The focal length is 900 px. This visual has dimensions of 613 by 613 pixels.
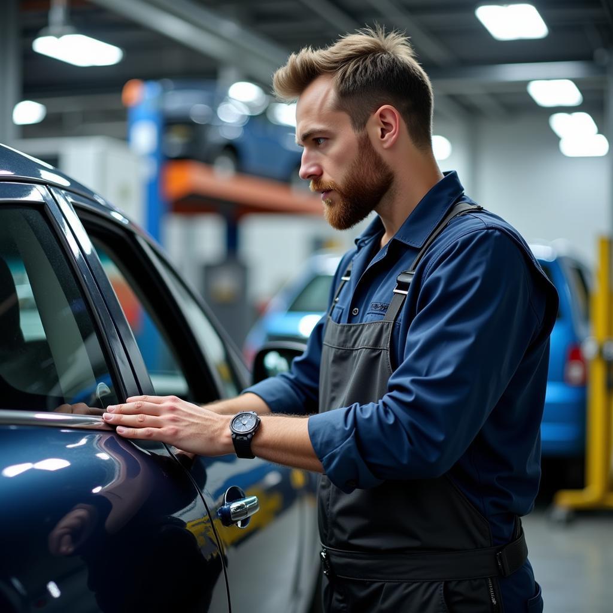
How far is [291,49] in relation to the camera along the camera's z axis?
15477mm

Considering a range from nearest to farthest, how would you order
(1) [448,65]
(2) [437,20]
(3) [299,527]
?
(3) [299,527] → (2) [437,20] → (1) [448,65]

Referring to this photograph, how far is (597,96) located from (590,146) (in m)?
2.50

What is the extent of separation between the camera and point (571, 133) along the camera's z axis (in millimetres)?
20891

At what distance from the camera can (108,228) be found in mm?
2184

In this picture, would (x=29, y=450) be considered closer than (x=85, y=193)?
Yes

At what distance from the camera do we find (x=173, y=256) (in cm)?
2086

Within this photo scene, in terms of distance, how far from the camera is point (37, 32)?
15.0 m

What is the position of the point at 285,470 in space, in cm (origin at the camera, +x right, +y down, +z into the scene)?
(-6, 45, 249)

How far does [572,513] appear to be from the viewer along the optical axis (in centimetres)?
655

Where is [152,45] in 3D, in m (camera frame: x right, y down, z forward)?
(-2.88, -4.89, 16.95)

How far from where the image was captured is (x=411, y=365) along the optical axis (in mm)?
1600

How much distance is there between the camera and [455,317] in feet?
5.21

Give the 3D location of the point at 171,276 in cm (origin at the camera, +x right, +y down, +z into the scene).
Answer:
(-38, -8, 252)

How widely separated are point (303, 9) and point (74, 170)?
6.23m

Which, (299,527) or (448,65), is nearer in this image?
(299,527)

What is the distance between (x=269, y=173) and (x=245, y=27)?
2116 mm

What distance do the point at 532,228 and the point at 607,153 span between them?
2.47 meters

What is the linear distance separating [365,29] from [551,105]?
18.0 metres

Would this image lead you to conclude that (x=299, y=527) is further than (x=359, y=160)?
Yes

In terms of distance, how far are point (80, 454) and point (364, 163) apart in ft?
2.72

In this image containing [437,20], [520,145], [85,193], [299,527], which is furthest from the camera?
[520,145]

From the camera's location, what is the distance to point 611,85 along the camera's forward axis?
1020 centimetres
